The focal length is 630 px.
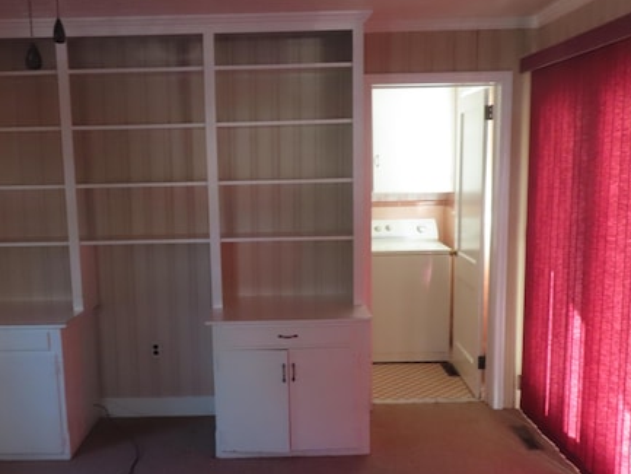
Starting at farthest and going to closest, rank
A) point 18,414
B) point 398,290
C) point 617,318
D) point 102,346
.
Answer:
point 398,290
point 102,346
point 18,414
point 617,318

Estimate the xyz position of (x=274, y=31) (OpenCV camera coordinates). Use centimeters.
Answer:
(-22, -108, 336)

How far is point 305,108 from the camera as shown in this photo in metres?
3.63

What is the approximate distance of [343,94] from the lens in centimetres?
362

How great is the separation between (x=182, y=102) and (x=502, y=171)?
1.88m

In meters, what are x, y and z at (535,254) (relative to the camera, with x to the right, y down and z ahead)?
(1.20, 0.10, 3.51)

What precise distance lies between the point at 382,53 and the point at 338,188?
0.79 meters

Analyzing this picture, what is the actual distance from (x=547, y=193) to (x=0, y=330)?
2.87 meters

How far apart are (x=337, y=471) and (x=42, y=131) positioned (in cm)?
247

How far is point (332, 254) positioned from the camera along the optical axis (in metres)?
3.72

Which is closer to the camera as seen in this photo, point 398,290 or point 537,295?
point 537,295

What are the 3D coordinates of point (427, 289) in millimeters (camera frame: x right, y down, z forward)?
(829, 393, 4721)

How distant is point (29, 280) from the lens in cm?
363

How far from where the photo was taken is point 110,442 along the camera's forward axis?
3.39 m

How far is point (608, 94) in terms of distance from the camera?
2724mm

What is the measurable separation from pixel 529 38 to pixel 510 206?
3.07 feet

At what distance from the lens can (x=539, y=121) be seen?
136 inches

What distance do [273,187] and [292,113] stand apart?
1.42 ft

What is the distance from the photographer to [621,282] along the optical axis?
262 centimetres

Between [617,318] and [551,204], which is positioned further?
[551,204]

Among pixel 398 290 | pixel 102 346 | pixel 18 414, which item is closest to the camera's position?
pixel 18 414

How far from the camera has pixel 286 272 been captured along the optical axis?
3738 millimetres

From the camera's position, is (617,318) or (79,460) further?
(79,460)
